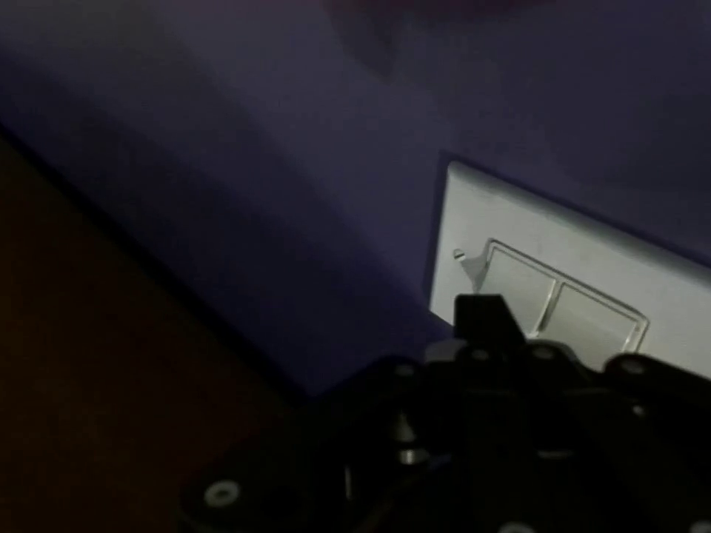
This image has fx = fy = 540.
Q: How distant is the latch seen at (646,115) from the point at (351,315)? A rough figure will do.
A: This photo doesn't show any latch.
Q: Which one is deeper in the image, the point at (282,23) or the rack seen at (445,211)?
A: I don't see a rack.
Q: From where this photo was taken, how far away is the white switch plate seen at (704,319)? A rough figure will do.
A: Its depth is about 0.17 m.
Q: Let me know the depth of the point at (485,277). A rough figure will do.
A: Its depth is about 0.23 m.
